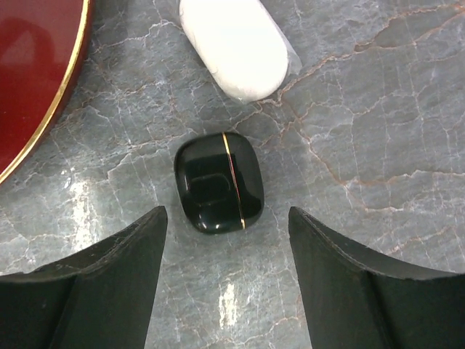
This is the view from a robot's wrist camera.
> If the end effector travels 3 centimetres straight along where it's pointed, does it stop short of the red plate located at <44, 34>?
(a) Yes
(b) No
(a)
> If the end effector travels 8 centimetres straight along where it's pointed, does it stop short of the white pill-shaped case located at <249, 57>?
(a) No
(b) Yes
(a)
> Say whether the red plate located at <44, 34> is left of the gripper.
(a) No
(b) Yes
(b)
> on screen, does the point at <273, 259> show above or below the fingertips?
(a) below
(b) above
(a)
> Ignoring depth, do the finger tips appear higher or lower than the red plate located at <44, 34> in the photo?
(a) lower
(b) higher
(a)
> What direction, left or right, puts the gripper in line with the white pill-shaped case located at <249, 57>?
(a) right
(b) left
(a)
